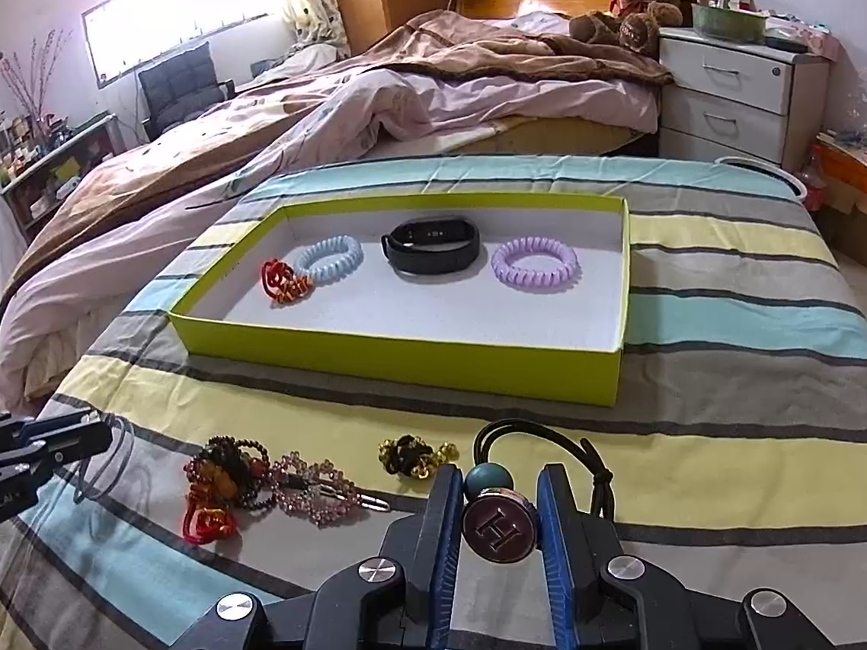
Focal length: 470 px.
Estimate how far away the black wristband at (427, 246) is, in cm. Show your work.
Actual size ≈ 6.5 cm
Edge pixels: (383, 250), (480, 243)
Size in pixels = √((480 - 383)² + (250 - 243)²) = 97 px
Depth = focal length × actual size / size in pixels = 470 × 6.5 / 97 = 31.5 cm
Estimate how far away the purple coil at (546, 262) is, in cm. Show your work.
Actual size ≈ 5.4 cm
Edge pixels: (491, 262), (578, 262)
Size in pixels = 578 - 491 = 87 px
Depth = focal length × actual size / size in pixels = 470 × 5.4 / 87 = 29.2 cm
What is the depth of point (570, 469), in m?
0.191
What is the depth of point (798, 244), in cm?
29.1
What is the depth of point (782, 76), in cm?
82.3
